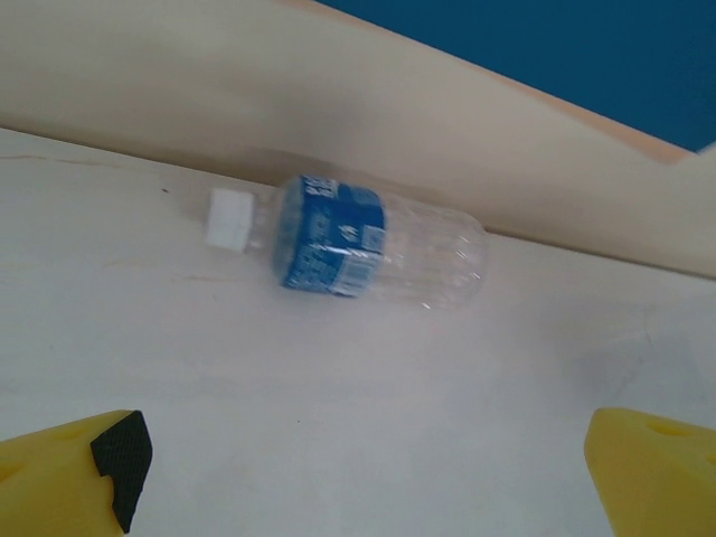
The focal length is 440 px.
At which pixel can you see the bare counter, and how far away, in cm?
[224, 369], 23.2 cm

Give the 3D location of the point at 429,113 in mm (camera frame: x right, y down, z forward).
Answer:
(39, -85, 243)

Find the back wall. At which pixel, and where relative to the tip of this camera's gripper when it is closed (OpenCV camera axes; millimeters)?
(336,101), offset (-13, -122, 137)

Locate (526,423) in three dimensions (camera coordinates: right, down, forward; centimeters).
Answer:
(11.8, 10.9, 30.7)

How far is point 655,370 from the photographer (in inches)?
15.47

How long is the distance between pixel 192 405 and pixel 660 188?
0.35 meters

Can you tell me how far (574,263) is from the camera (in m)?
0.40

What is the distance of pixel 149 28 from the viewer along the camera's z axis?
0.18 meters

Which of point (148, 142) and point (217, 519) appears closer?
point (217, 519)

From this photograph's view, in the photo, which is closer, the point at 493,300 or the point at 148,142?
the point at 148,142

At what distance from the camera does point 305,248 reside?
0.22 meters

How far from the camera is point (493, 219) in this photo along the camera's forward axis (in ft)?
1.18

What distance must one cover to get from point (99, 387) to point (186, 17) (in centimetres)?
16.9

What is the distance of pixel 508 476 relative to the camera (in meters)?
0.28

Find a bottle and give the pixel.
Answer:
(347, 238)

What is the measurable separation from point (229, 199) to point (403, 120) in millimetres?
105

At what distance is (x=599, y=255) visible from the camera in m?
0.44

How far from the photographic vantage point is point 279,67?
0.683ft

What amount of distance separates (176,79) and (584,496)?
366mm

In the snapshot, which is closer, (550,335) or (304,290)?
(304,290)
